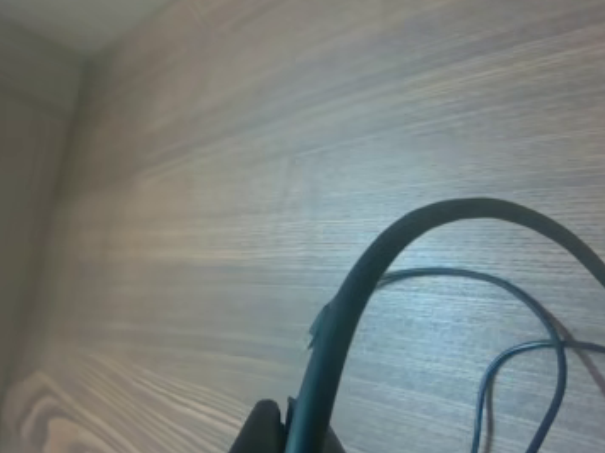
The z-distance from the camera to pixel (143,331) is 61.9 cm.
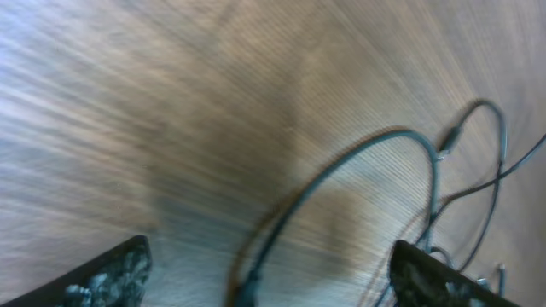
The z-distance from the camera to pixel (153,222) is 10.8 cm.
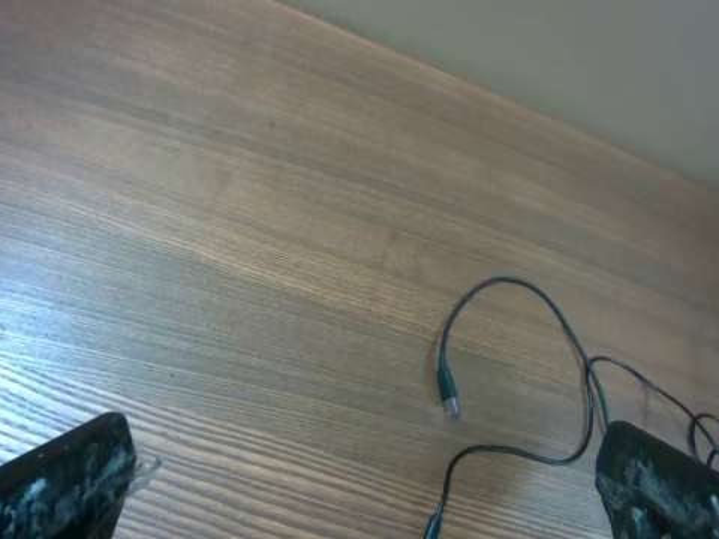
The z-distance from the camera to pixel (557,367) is 46.6 cm.
